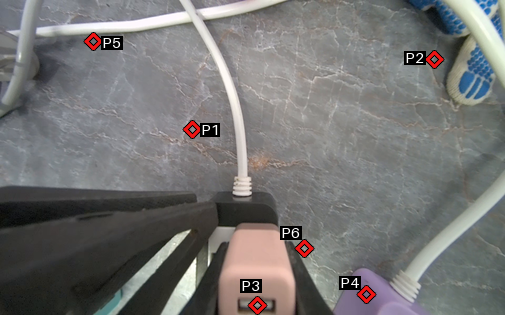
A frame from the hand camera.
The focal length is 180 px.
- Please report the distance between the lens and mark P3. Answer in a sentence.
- Mark P3 sits about 6.0 centimeters away.
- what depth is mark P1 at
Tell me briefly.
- Depth: 14.1 centimeters.
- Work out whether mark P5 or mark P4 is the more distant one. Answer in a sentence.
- Mark P5 sits farther back.
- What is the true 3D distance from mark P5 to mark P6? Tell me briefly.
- approx 23.4 centimeters
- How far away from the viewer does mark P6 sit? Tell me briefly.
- About 13.2 centimeters.
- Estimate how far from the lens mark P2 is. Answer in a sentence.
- It's roughly 13.4 centimeters from the lens.
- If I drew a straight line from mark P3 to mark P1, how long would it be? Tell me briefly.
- 11.6 centimeters or so.
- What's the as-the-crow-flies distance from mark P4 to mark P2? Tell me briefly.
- Roughly 16.4 centimeters.
